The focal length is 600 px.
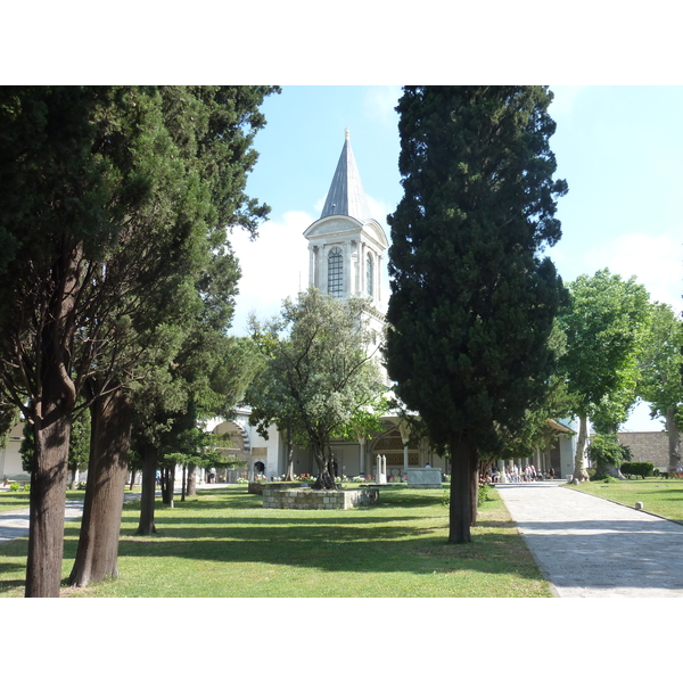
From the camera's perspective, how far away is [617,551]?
9.12 metres

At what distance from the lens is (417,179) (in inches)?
442

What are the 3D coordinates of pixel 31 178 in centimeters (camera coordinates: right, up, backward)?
(-251, 132, -488)

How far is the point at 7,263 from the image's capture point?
4711 millimetres

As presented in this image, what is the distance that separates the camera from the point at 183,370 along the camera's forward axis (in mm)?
9773

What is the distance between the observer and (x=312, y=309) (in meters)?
22.2

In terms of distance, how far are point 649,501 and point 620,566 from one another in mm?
13106

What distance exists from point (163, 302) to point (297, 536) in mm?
7125

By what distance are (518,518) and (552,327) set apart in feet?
20.7

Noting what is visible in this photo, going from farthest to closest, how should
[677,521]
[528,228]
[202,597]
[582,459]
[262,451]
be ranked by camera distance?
[262,451] > [582,459] > [677,521] > [528,228] > [202,597]

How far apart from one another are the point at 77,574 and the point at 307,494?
1255 cm

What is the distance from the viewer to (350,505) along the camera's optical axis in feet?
64.5

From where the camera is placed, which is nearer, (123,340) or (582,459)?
(123,340)

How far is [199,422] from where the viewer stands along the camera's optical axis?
24.7 metres

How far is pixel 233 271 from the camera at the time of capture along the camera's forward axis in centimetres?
1224

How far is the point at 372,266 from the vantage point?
2152 inches

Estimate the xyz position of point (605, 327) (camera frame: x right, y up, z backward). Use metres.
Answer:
(13.01, 0.70, -29.75)

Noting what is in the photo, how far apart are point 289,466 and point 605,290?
1962 centimetres

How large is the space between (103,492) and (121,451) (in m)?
0.57

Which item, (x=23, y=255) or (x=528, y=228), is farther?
(x=528, y=228)

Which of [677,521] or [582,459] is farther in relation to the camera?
[582,459]

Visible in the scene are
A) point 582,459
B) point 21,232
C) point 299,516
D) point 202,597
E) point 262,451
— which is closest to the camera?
point 21,232

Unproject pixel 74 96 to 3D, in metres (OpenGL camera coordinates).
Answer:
(-2.19, 2.02, -4.95)
